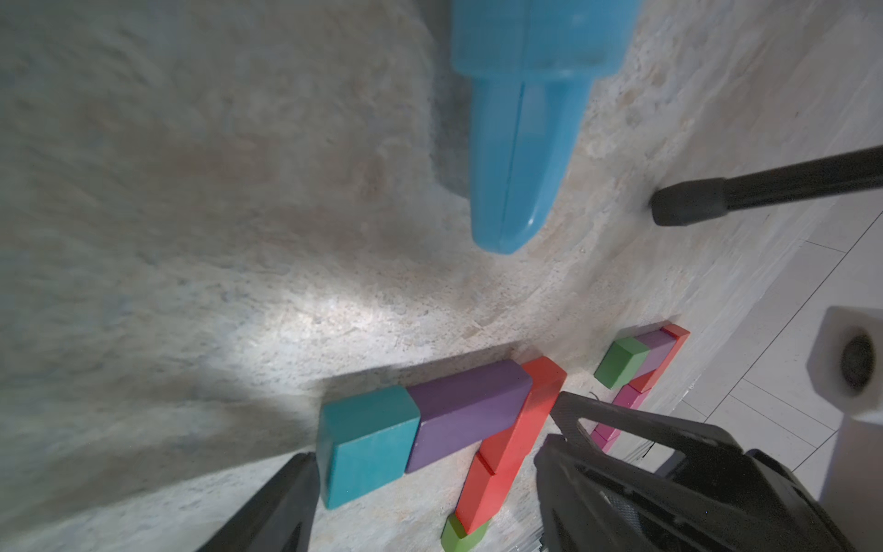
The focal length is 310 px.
distance from camera to the teal block @ (369,424)? Round it. Tell me briefly.
About 4 in from the camera.
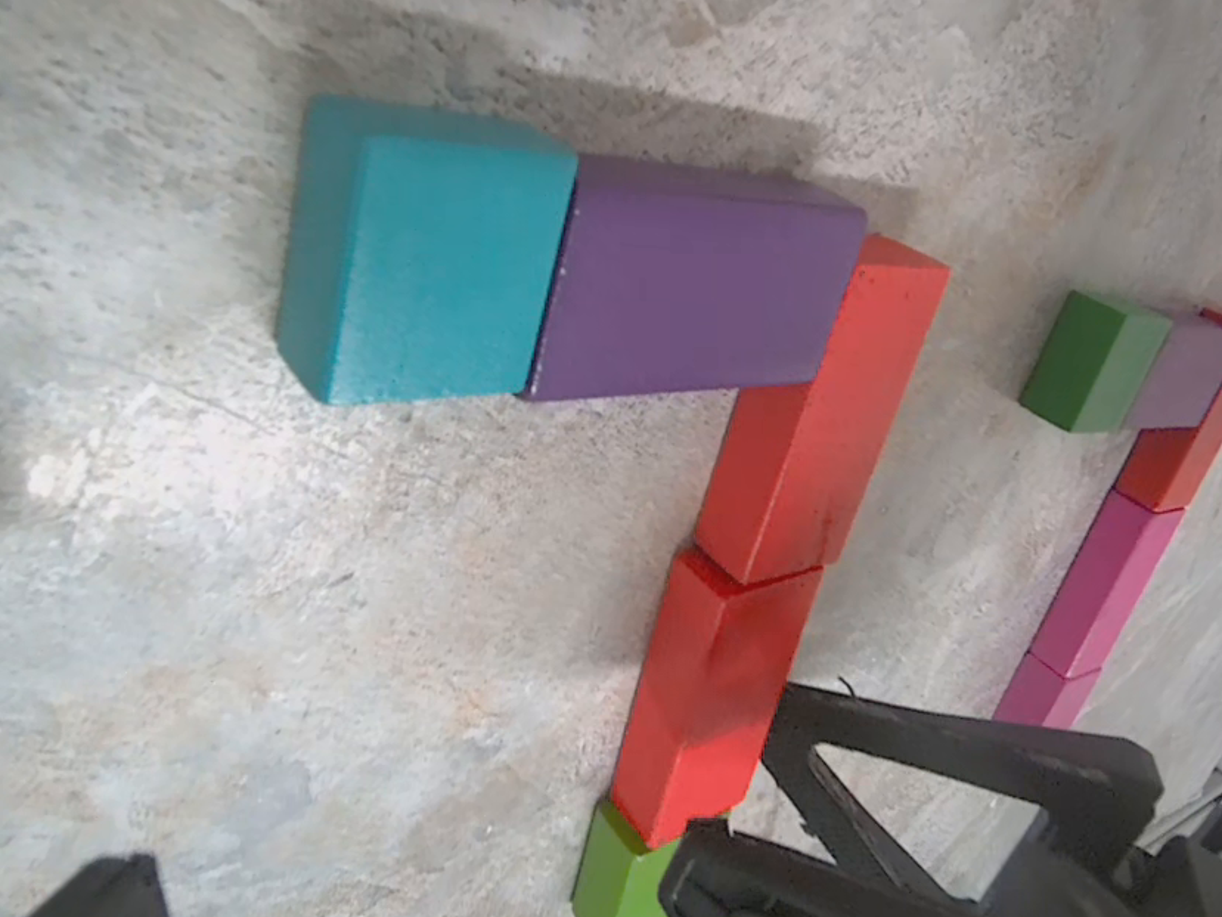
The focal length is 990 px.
distance from camera to the red block @ (805,440)? Round it. Tell me briefly.
About 7 in from the camera.
